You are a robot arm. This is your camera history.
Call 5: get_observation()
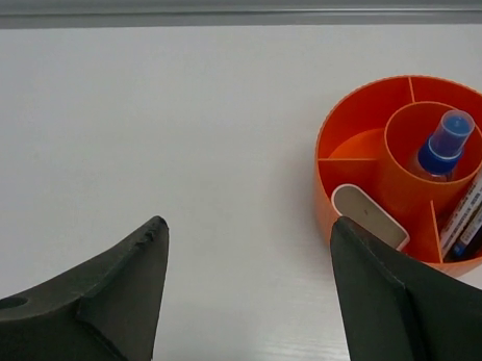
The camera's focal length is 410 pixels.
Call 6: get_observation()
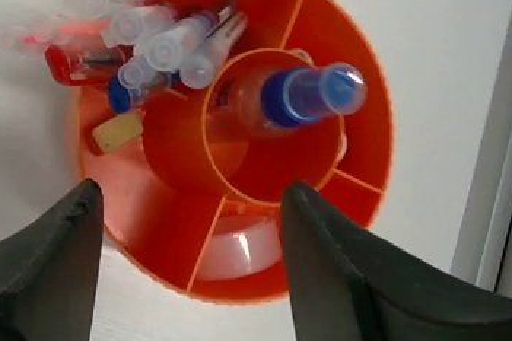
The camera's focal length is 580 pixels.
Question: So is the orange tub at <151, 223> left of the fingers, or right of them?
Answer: left

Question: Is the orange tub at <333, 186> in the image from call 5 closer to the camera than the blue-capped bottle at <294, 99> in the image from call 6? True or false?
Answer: false

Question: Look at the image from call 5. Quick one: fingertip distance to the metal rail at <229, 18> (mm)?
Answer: ~420 millimetres

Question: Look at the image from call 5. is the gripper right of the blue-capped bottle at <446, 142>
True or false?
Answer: false

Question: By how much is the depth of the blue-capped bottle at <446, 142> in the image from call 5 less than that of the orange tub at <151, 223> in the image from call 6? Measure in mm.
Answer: 70 millimetres

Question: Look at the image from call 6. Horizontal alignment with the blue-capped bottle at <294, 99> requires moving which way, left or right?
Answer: right

